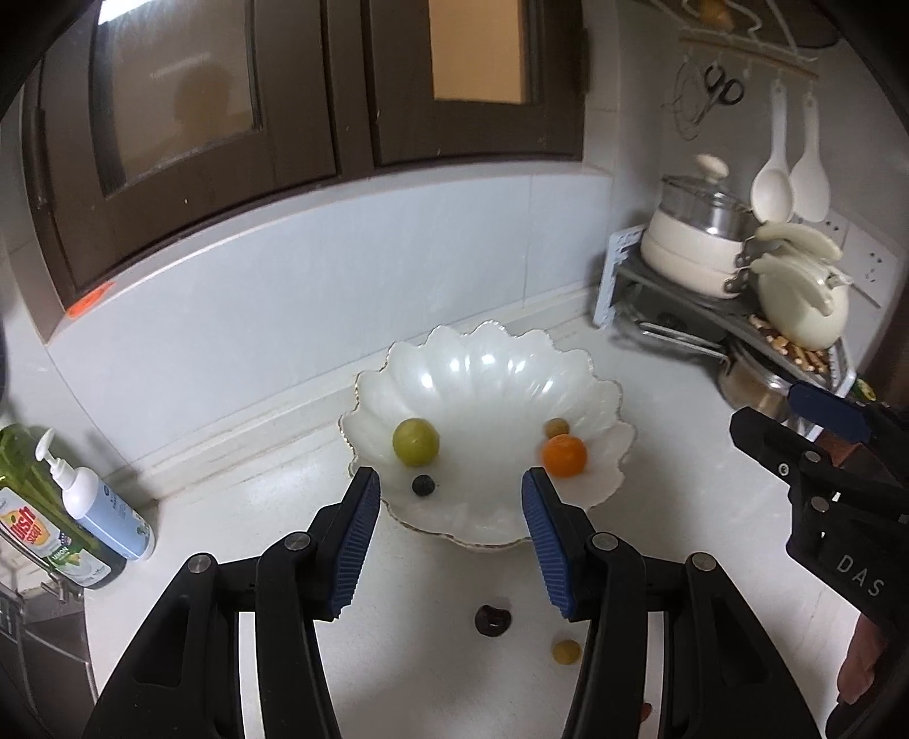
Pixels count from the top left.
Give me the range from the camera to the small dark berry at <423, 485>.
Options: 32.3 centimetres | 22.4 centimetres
32.3 centimetres
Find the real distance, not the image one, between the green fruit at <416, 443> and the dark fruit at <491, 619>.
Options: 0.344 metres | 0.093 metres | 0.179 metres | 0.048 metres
0.179 metres
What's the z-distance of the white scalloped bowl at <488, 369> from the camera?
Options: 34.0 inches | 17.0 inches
17.0 inches
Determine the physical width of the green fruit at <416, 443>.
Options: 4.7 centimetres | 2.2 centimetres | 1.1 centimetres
4.7 centimetres
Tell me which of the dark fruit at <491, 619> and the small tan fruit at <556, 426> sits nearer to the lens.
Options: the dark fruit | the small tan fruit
the dark fruit
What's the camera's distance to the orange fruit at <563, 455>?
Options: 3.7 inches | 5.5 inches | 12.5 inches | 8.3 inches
12.5 inches
